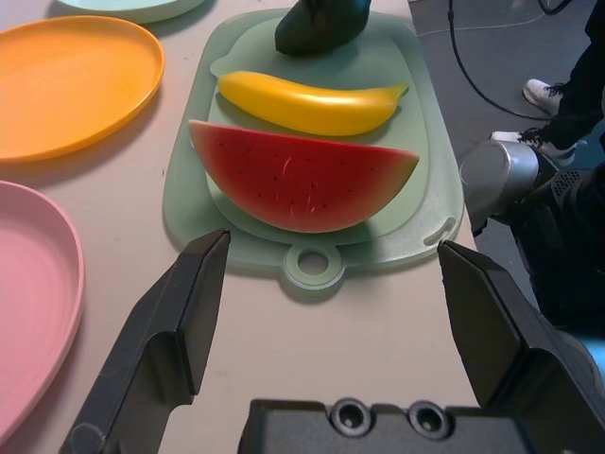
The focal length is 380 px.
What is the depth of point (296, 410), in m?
0.061
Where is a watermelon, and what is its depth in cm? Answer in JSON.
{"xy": [297, 183], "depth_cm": 20.5}
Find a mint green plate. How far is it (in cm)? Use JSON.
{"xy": [383, 57], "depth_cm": 36.8}
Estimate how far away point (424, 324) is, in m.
0.204
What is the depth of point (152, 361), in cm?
7.8
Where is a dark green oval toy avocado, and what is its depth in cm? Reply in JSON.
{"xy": [318, 26], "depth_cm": 33.5}
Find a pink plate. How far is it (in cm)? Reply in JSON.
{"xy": [41, 250], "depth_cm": 23.6}
